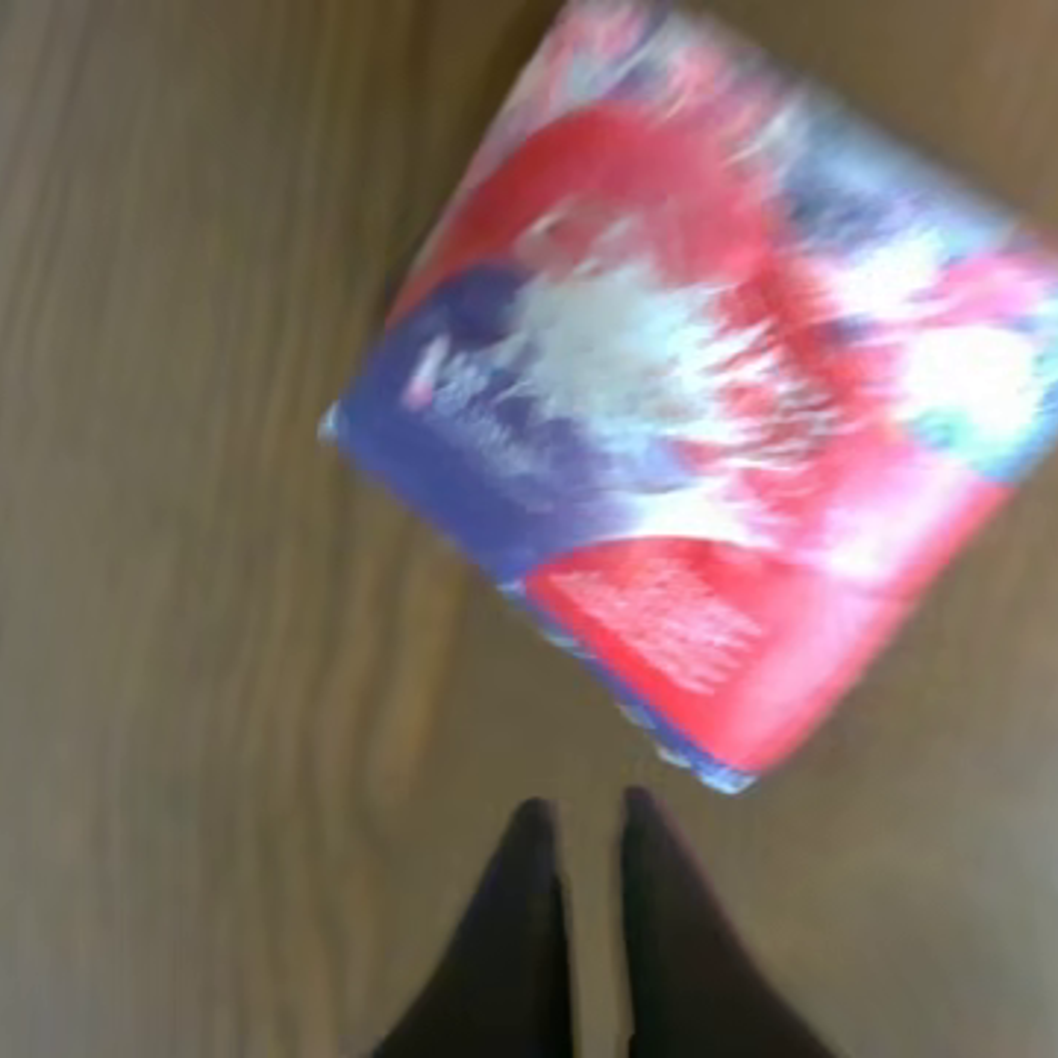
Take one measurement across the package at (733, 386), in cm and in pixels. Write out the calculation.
Actual size: about 13.1 cm
Edges: (473, 162), (941, 565)
Apparent size = sqrt((941 - 473)^2 + (565 - 162)^2) = 618 px
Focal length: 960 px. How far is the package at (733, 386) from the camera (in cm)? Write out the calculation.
Distance from the camera = focal length * actual size / apparent size = 960 * 13.1 / 618 = 20.3 cm
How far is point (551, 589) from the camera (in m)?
0.209
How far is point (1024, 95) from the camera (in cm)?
21.5
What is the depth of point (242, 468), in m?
0.314
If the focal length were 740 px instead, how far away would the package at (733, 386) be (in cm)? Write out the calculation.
Distance from the camera = focal length * actual size / apparent size = 740 * 13.1 / 618 = 15.7 cm
